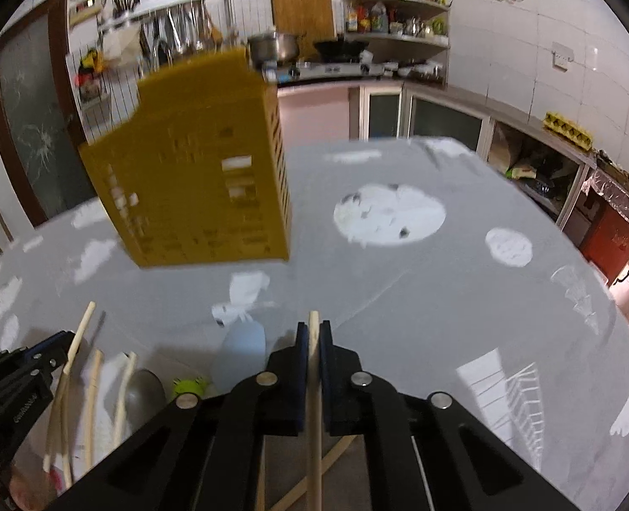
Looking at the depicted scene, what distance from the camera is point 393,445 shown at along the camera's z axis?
0.160 ft

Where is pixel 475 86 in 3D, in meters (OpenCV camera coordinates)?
(1.095, -1.151, 1.226)

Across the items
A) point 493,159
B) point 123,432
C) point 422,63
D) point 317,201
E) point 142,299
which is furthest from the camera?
point 422,63

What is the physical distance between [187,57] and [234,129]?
136.9 cm

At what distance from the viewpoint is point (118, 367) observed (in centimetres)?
13.6

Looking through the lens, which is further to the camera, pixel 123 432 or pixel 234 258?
pixel 234 258

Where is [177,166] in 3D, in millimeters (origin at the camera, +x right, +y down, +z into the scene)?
(-90, -59, 146)

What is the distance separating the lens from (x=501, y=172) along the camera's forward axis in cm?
98.7

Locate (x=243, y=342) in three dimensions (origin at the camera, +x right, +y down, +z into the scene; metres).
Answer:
(-0.045, 0.055, 0.153)

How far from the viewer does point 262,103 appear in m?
0.126

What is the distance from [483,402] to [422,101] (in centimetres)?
147.2

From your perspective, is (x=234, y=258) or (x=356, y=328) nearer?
(x=356, y=328)

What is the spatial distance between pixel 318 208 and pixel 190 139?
5.63 inches

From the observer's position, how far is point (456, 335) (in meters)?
0.147

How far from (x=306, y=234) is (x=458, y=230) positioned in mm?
145

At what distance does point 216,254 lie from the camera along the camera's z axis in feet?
0.661

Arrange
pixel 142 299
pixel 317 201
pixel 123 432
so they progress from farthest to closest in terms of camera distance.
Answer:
1. pixel 317 201
2. pixel 142 299
3. pixel 123 432

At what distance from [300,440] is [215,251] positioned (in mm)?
154

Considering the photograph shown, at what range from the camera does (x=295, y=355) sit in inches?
3.69

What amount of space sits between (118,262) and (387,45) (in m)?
2.170

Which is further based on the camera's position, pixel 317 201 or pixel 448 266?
pixel 317 201

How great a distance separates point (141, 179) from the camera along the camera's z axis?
14.8 centimetres

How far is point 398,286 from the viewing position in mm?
179
